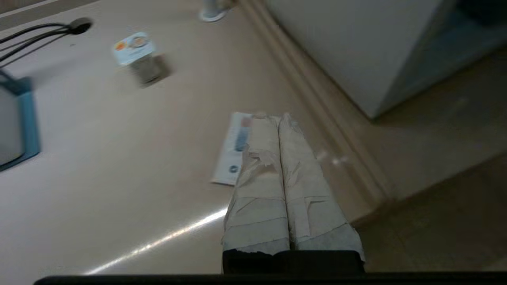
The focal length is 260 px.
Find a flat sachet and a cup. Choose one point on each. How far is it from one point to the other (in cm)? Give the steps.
Flat sachet: at (233, 150), depth ≈ 38.9 cm
Cup: at (136, 56), depth ≈ 42.6 cm
Offset in the image plane ≈ 22.7 cm
Depth offset = 42.6 - 38.9 = 3.7 cm
Straight-line distance = √(offset in the image plane² + depth offset²) = √(22.7² + 3.7²) = 23.0 cm
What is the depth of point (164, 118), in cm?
43.1
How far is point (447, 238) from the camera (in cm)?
103.6
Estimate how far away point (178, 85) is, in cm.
46.3
